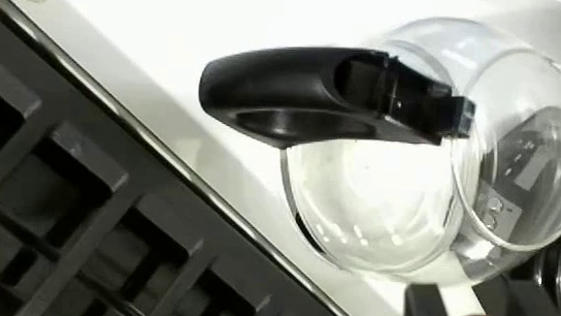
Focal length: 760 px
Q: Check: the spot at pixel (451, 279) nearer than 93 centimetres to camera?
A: yes
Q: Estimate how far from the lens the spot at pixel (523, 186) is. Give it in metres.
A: The camera is 0.364 metres from the spot at pixel (523, 186).
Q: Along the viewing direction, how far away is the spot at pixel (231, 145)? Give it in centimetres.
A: Roughly 44.1 centimetres.
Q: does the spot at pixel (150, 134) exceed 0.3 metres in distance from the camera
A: yes
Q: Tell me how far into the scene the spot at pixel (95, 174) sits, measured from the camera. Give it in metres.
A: About 0.377 metres from the camera.
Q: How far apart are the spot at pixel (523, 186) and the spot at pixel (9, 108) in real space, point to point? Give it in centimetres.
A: Roughly 24.5 centimetres.
